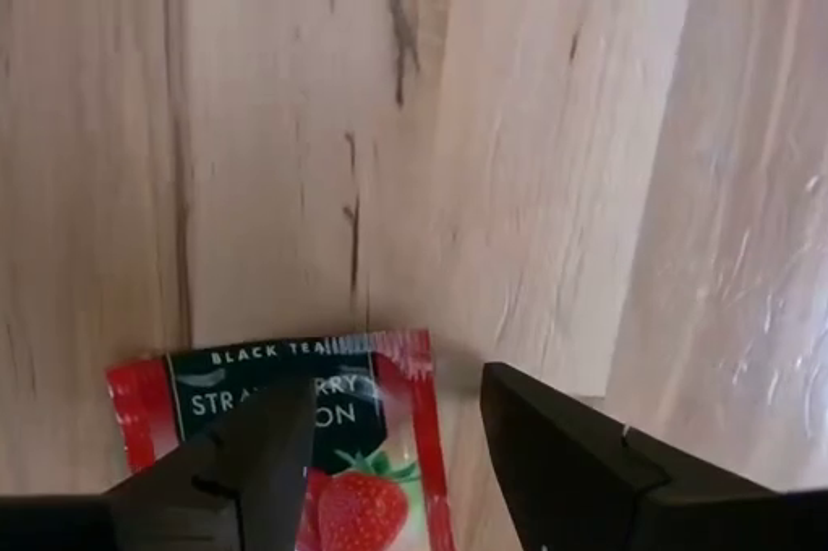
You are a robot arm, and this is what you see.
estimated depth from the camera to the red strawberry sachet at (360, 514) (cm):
10.6
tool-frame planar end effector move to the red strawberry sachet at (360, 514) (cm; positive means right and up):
(-1.0, -2.4)
